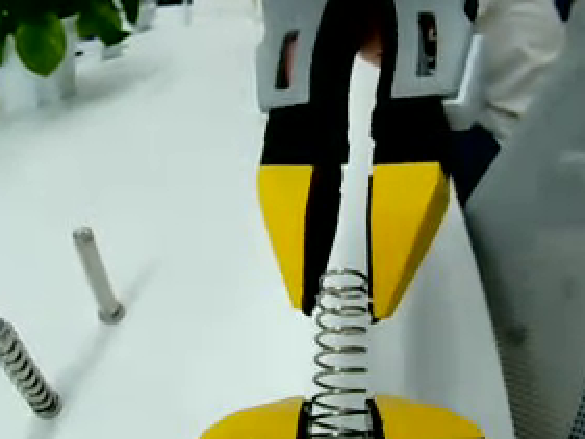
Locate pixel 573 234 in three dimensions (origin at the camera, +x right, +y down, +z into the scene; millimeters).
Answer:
(168, 11, 227)

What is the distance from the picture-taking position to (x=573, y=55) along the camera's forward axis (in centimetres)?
25.2

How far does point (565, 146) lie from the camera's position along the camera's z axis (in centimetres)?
24.9

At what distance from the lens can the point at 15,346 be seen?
164 mm

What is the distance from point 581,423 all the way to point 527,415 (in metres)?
0.032

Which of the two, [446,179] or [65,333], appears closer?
[446,179]

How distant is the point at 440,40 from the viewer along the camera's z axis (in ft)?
0.431

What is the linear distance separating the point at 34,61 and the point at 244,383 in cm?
52.1

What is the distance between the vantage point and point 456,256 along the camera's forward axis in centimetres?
28.3

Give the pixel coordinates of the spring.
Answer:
(342, 356)

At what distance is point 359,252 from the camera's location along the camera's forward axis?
0.292 meters

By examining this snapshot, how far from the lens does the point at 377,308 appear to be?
13.0cm

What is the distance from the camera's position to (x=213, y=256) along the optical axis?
0.962ft

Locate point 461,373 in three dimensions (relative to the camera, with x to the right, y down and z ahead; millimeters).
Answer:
(84, 79, 204)

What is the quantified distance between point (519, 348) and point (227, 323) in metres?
0.169

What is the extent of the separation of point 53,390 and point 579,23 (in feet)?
4.317

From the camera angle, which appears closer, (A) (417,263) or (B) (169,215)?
(A) (417,263)

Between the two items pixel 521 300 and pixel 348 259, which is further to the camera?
pixel 348 259
